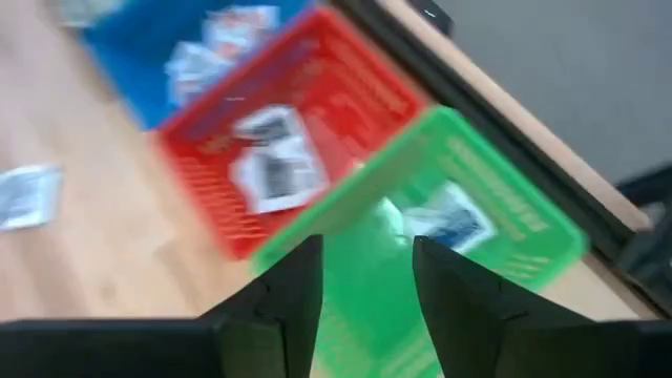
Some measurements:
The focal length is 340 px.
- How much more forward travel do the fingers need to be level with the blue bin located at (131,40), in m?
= 0.214
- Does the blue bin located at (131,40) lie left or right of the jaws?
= left
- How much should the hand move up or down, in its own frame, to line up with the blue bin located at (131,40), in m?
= up by 0.073
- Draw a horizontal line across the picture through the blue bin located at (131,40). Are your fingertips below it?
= yes
